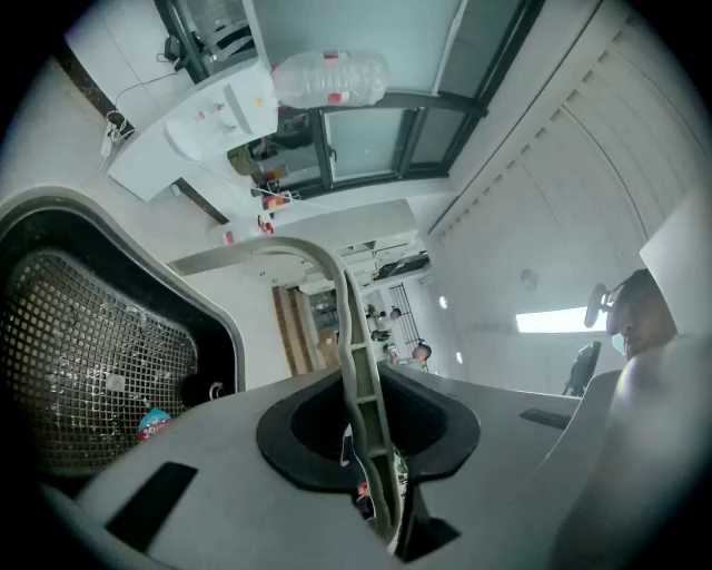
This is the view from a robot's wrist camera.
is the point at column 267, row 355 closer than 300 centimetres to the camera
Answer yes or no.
Yes

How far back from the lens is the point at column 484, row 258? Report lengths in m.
1.951

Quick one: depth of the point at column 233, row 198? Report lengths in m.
1.045

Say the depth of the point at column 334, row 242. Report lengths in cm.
157.0

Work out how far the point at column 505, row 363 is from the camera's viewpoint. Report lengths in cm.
179.2

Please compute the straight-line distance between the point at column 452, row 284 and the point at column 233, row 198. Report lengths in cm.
331.5

